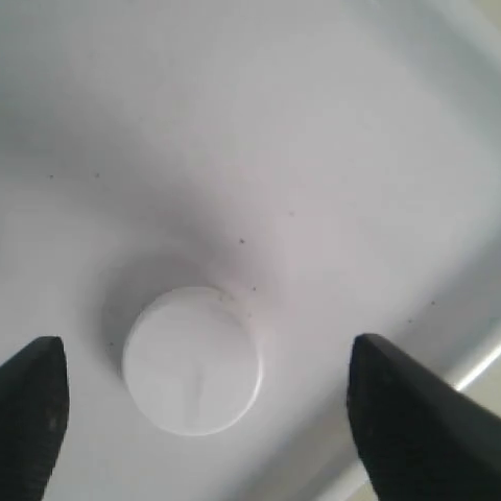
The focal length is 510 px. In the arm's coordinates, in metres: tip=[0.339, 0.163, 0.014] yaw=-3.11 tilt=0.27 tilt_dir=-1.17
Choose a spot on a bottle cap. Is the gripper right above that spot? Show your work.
Bottle cap: pixel (193, 359)
Going straight down, the gripper lands at: (218, 331)
Offset right in the image ≈ -0.007 m
Offset up in the image ≈ -0.009 m
Image right, in the arm's axes = (cos(yaw), sin(yaw)) = (cos(-3.11), sin(-3.11)) = (-1.000, -0.032)
Image up, in the arm's axes = (-sin(yaw), cos(yaw)) = (0.032, -1.000)
Move = offset right × image right + offset up × image up = -0.007 × (-1.000, -0.032) + (-0.009) × (0.032, -1.000) = (0.007, 0.009) m
Goal = tip + move = (0.339, 0.163) + (0.007, 0.009) = (0.346, 0.172) m
Length of the move = √(0.007² + 0.009²) = 0.011 m
Lined up (within 0.02 m)? 0.011 < 0.02, so yes
